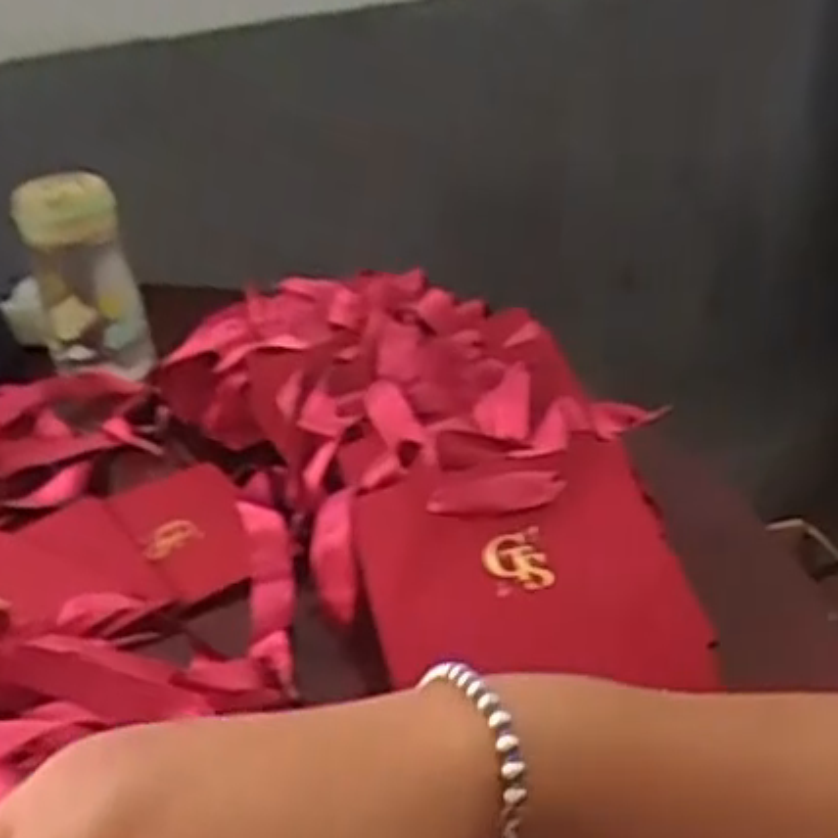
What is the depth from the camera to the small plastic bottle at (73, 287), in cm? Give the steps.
Opposite edges: (76, 170), (131, 377)
Real size across the view ≈ 15.5 cm
Size in pixels = √((131 - 76)² + (377 - 170)²) = 214 px
Focal length ≈ 1170 px
Depth = focal length × real size / size in pixels = 1170 × 15.5 / 214 = 84.7 cm
